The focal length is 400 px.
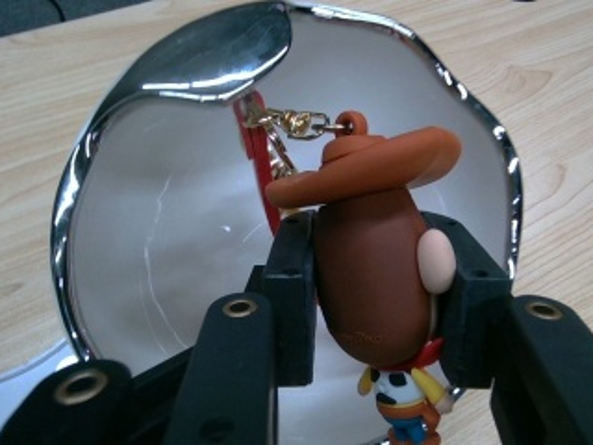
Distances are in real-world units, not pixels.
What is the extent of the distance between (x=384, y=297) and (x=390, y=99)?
86 mm

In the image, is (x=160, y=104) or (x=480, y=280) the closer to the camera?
(x=480, y=280)

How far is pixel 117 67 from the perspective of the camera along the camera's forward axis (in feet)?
0.84

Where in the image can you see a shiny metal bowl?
[165, 230]

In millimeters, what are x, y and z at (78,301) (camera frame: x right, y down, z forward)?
(-47, 17, 90)

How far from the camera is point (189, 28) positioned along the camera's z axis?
9.7 centimetres

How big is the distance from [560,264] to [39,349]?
0.25m

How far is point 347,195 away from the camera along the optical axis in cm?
8.6

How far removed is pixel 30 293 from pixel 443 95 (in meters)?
0.20

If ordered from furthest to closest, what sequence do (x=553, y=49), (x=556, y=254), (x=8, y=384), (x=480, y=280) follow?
(x=553, y=49) → (x=556, y=254) → (x=8, y=384) → (x=480, y=280)

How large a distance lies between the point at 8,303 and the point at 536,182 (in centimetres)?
27.3

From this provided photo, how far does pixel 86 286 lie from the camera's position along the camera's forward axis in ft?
0.31

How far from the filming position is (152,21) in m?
0.28

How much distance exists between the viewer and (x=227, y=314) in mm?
71

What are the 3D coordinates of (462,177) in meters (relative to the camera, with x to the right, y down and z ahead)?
(0.059, -0.016, 0.137)

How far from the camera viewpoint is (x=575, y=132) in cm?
23.1

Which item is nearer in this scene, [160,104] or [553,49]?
[160,104]

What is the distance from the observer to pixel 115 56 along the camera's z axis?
26.2cm
